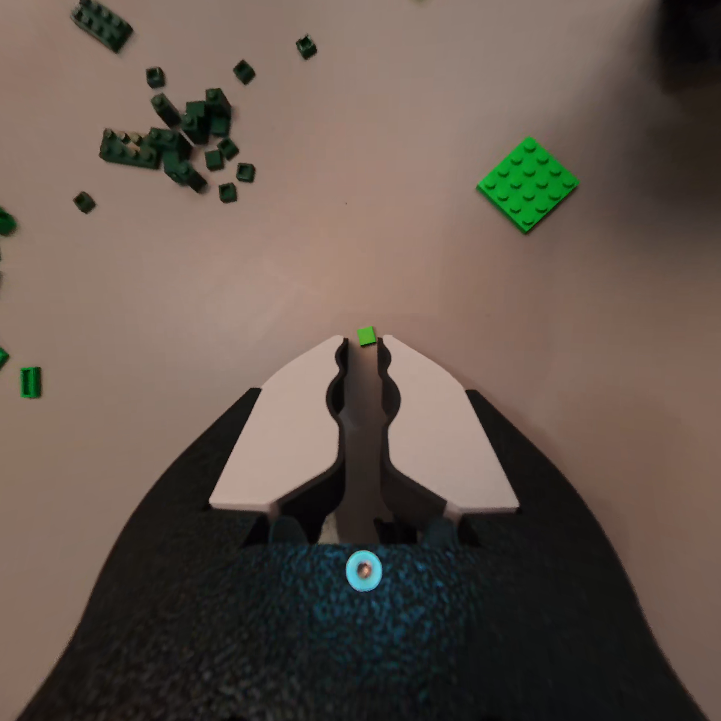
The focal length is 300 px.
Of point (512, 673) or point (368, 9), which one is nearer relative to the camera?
point (512, 673)

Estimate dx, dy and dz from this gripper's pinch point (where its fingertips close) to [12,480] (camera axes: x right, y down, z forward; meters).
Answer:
(-0.186, 0.073, 0.017)

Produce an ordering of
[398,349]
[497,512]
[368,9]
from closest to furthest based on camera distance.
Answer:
[497,512] < [398,349] < [368,9]

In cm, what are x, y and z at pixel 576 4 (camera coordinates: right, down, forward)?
(10.2, -16.9, 14.4)

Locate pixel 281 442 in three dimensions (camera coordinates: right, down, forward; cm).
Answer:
(-2.0, 2.1, 7.7)

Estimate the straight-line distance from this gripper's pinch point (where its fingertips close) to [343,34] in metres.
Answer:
0.157

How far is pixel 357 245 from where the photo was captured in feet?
0.492

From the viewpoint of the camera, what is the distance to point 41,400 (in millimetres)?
162

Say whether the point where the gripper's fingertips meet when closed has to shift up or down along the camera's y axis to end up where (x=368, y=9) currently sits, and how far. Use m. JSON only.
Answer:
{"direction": "up", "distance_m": 0.168}

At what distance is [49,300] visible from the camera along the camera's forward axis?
0.163 metres

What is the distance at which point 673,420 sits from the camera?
0.134 meters

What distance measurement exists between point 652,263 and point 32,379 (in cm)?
31.0

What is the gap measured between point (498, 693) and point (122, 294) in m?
0.203

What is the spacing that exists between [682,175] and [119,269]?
27.6 centimetres

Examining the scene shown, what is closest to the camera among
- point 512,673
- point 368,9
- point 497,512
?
point 512,673

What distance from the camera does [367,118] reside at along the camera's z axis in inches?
5.96

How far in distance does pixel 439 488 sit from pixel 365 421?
0.268 feet

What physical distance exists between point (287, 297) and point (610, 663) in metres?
0.150

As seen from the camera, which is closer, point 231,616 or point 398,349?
point 231,616

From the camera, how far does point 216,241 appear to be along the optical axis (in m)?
0.156

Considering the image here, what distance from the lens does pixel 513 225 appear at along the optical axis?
143 millimetres

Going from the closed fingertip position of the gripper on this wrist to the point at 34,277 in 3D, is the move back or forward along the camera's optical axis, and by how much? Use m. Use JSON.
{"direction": "forward", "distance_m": 0.021}

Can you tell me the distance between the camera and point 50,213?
16.5 centimetres

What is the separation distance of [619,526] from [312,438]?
0.490 ft

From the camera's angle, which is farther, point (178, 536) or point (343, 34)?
point (343, 34)

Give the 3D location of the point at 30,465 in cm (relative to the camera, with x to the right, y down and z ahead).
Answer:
(-17.5, 5.6, 16.1)

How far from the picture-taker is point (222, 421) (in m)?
0.083
